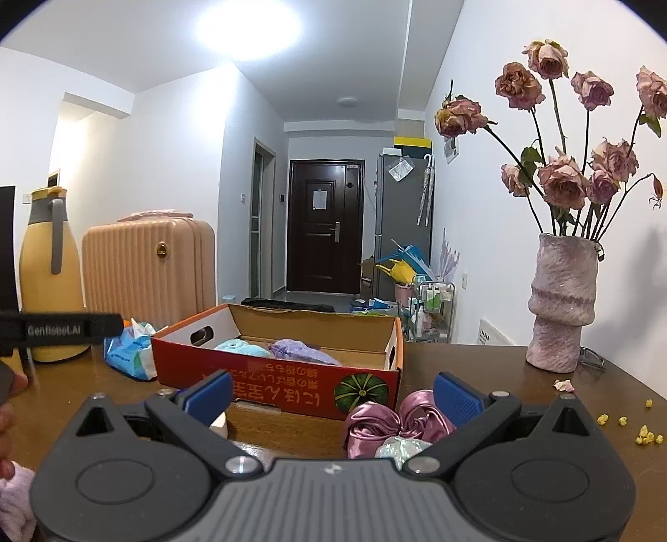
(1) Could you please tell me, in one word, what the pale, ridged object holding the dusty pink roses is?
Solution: Vase
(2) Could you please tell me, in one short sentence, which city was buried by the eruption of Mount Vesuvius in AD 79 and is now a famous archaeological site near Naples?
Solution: The city was Pompeii.
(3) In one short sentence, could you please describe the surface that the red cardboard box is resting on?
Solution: The box is resting on a brown wooden table.
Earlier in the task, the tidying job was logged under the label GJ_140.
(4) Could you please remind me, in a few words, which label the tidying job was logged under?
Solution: The label GJ_140.
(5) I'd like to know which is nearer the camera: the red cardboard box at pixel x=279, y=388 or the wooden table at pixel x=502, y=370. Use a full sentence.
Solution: Of the wooden table at pixel x=502, y=370 and the red cardboard box at pixel x=279, y=388, the one nearer the lens is the red cardboard box.
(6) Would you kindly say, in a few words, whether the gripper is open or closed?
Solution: It is open.
